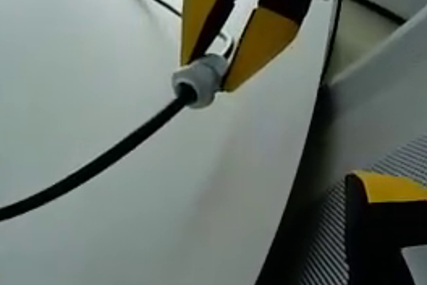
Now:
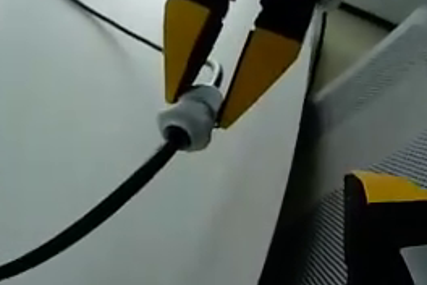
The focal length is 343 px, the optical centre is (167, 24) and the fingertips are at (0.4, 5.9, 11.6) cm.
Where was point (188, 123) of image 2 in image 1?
[196, 83]
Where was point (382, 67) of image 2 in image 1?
[397, 56]
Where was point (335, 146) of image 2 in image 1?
[348, 131]
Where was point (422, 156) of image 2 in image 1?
out of view
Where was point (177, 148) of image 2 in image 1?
[184, 103]
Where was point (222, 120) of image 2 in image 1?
[226, 84]
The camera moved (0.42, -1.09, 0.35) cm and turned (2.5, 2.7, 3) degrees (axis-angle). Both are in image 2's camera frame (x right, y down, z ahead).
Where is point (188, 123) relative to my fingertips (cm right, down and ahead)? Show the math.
Same point in image 1: (196, 83)
Lens distortion: too large to triangulate
Depth by eye ≈ 13.1 cm
Right of the camera = (x − centre x) × depth ÷ focal length = (188 − 167) × 13.1 ÷ 343 = 0.8 cm
Down from the camera = (y − centre y) × depth ÷ focal length = (123 − 24) × 13.1 ÷ 343 = 3.8 cm
Offset = (right, down, depth) − fingertips = (0.8, 3.8, 13.1) − (0.4, 5.9, 11.6) = (0.4, -2.1, 1.5) cm
Is that point where the fingertips would close? no
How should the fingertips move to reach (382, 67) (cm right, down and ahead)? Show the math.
Same point in image 1: (397, 56)
Lens distortion: too large to triangulate
Depth by eye ≈ 28.7 cm
Right of the camera ≈ 21.2 cm
Down from the camera ≈ 4.2 cm
Offset = (right, down, depth) − fingertips = (21.2, 4.2, 28.7) − (0.4, 5.9, 11.6) = (20.8, -1.7, 17.1) cm
Is that point where the fingertips would close? no
